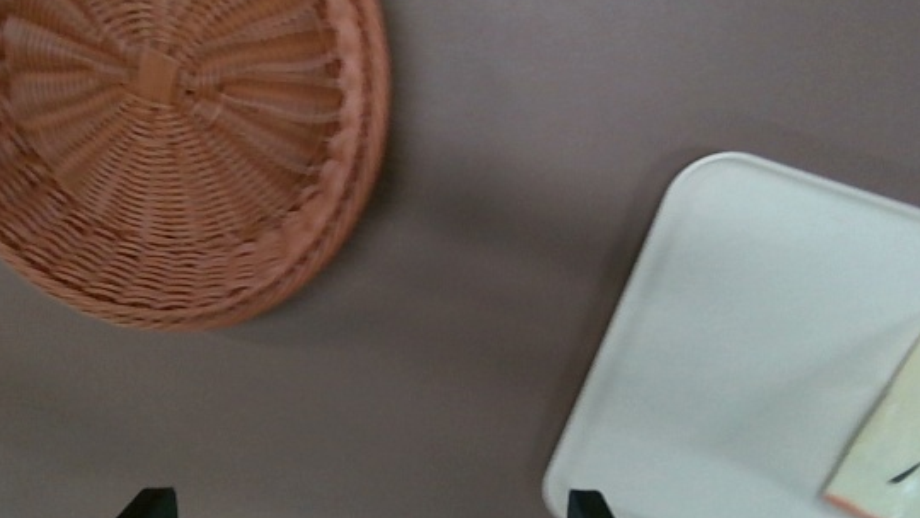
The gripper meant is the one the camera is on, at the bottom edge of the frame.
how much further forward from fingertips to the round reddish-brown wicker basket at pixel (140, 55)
~0.261 m
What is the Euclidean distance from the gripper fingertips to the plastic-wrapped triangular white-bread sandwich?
~0.401 m
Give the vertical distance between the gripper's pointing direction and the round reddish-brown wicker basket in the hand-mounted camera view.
0.150 m up
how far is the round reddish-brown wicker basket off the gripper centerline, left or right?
0.159 m to the left
